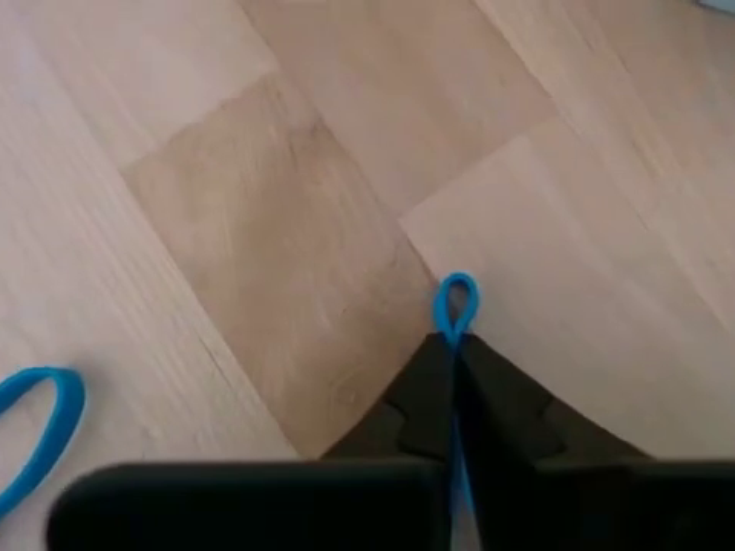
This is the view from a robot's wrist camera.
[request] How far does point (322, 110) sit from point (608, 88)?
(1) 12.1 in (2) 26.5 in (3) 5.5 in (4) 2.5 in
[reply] 4
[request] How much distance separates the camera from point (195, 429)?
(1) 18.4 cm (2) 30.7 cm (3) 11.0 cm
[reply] 3
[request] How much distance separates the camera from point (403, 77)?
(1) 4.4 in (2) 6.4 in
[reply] 1
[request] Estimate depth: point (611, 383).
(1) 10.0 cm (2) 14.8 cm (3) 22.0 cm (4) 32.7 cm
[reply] 1
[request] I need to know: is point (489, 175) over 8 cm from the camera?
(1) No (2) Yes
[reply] 2
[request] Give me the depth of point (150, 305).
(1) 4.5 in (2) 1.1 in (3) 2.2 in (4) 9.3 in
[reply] 1
